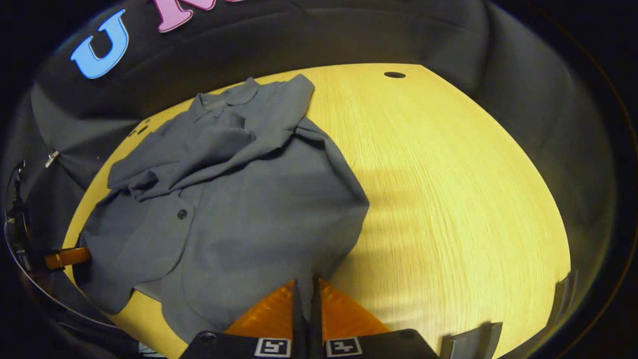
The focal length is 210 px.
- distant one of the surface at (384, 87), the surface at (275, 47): the surface at (275, 47)
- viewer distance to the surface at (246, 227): 17.9 cm
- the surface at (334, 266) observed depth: 14.9 cm
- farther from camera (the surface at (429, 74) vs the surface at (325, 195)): the surface at (429, 74)
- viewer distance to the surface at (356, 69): 48.8 cm
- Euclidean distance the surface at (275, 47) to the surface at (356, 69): 23.2 cm
